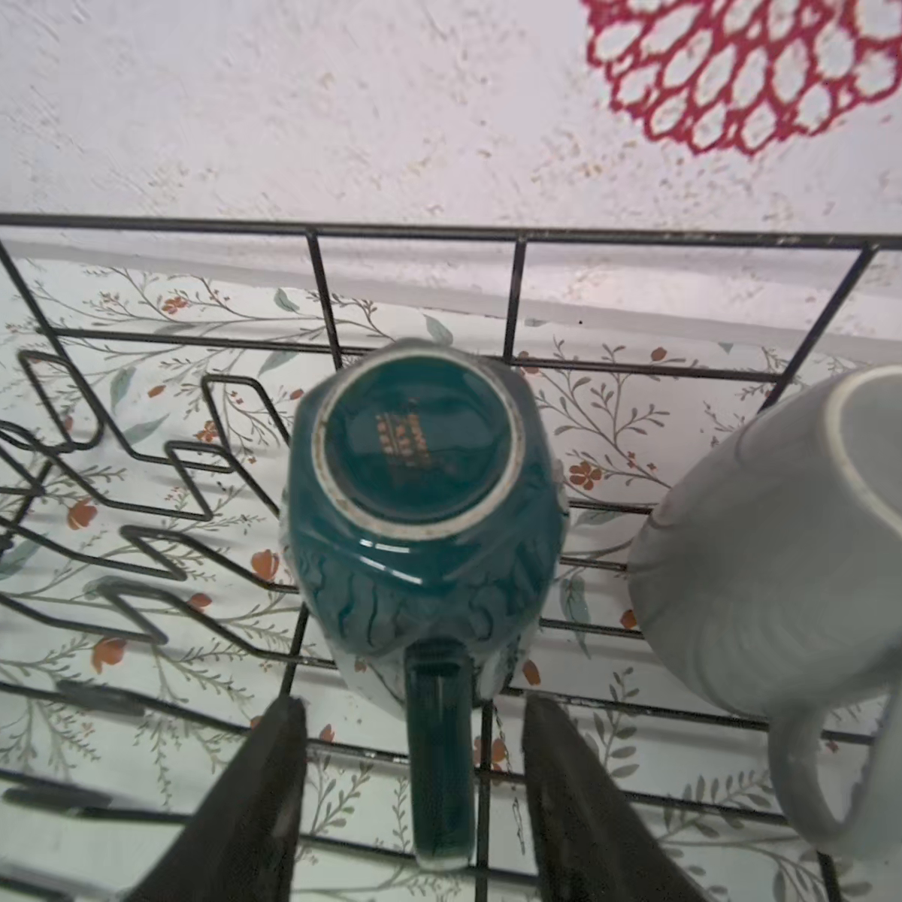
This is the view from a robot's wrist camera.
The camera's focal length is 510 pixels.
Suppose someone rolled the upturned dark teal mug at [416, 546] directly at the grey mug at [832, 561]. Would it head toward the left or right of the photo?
Right

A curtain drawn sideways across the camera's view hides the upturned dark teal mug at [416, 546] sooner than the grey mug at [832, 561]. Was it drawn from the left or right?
Left

